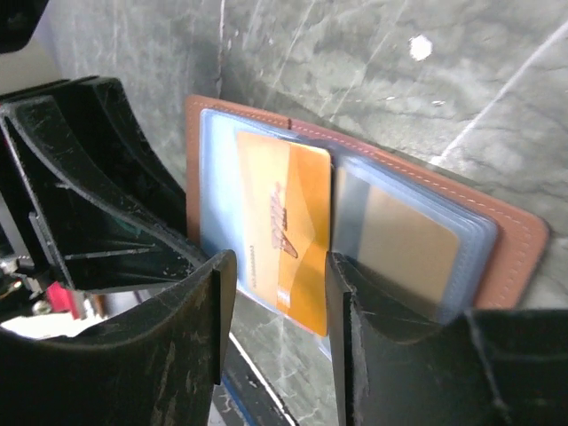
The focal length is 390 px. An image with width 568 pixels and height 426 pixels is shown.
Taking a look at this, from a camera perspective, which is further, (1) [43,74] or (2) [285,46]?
(1) [43,74]

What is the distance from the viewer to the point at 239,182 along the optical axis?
17.6cm

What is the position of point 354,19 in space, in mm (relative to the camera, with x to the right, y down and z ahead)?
(24, -65, 128)

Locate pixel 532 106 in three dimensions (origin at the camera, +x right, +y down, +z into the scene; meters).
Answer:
(0.061, -0.026, 0.092)

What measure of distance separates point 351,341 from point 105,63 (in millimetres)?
400

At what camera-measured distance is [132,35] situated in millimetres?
303

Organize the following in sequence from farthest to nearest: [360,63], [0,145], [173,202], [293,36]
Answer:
[173,202] → [0,145] → [293,36] → [360,63]

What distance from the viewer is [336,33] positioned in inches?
5.34

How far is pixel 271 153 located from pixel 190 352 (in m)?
0.091

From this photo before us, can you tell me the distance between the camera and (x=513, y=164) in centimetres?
9.9

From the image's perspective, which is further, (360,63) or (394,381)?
(360,63)

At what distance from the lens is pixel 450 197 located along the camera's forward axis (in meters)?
0.114

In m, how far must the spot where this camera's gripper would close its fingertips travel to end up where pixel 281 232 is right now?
0.021

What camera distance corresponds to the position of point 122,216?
0.610 feet

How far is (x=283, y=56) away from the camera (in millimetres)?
162

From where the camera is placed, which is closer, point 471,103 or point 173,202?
point 471,103

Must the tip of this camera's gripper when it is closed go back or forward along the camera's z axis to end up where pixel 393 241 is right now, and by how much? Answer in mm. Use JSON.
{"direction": "back", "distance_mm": 24}

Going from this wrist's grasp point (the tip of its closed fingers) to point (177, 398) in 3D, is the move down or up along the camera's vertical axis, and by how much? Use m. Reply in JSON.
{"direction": "down", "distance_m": 0.019}

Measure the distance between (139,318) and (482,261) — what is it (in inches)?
3.57

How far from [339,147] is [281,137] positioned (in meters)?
0.024

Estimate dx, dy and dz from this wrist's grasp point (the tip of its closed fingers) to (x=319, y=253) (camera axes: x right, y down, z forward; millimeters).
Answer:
(16, -2, 7)

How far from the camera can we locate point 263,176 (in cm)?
16.4

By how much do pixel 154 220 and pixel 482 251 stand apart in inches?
5.88

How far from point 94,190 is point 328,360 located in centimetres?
14.1

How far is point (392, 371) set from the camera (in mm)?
52

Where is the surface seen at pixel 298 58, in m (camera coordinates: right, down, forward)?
(0.006, -0.063, 0.155)

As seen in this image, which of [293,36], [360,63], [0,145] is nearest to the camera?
[360,63]
